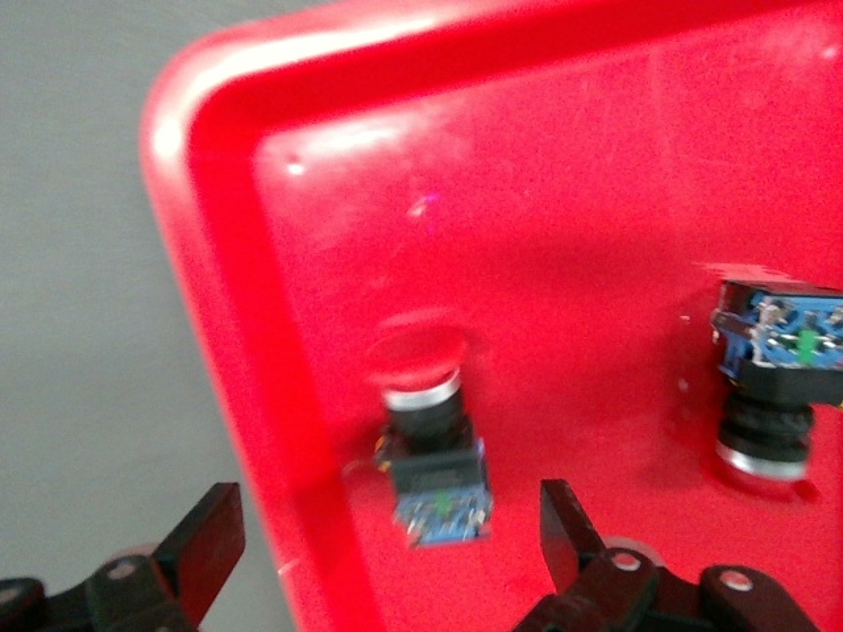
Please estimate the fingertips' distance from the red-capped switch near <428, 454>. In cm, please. 2.5
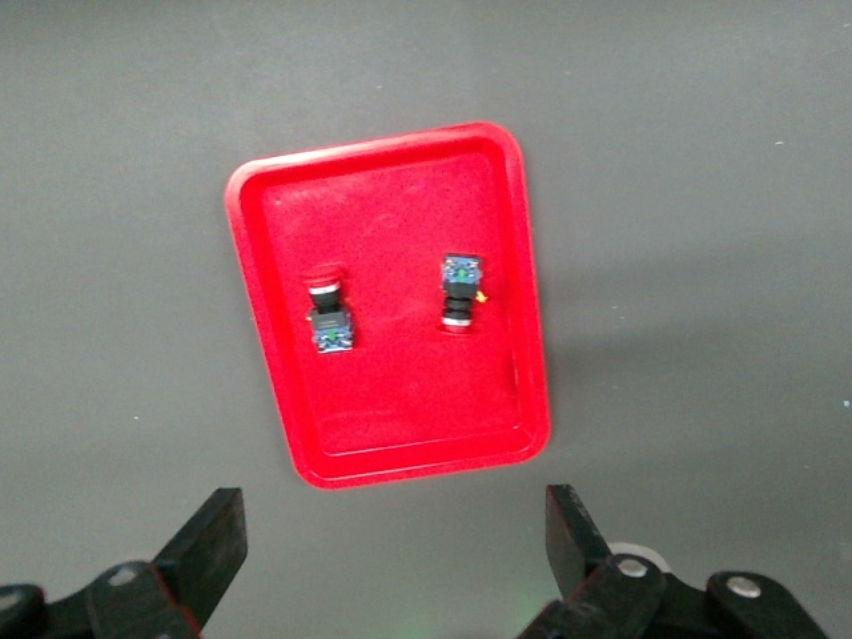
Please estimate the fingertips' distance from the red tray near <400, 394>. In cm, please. 37.1
